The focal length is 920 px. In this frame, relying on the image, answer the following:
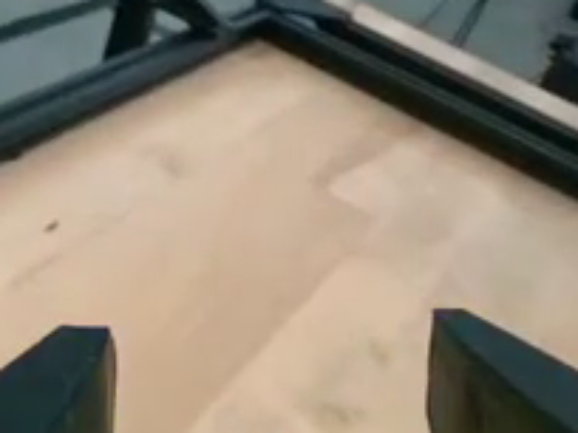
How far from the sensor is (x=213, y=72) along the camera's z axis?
1.977 ft

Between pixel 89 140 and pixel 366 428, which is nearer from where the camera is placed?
pixel 366 428

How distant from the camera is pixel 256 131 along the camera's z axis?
1.816 feet

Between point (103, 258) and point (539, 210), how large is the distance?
12.04 inches

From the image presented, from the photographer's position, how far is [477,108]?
2.163 feet

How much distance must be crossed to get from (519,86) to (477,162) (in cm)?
17.5

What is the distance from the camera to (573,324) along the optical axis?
495 mm

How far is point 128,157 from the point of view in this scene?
18.87 inches

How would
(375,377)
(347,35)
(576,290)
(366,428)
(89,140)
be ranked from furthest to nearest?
(347,35), (576,290), (89,140), (375,377), (366,428)

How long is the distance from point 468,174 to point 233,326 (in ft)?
0.848

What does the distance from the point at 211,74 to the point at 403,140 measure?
0.133 m

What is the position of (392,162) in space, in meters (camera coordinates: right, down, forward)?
(0.062, -0.034, 0.578)

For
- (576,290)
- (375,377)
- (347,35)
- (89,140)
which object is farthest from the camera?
(347,35)

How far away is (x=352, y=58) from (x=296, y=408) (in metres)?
0.346

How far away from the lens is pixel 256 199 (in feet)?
1.604

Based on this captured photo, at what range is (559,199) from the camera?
615 millimetres

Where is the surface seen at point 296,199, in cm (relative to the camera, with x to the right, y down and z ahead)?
(0.2, -1.0, 50.3)

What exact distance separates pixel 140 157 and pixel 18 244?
11.1cm

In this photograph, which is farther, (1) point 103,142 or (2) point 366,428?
(1) point 103,142

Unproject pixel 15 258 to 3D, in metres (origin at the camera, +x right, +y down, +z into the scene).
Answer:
(-0.117, 0.018, 0.382)

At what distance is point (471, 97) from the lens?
26.78 inches

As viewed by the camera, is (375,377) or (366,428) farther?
(375,377)

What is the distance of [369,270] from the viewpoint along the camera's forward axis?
1.549 ft
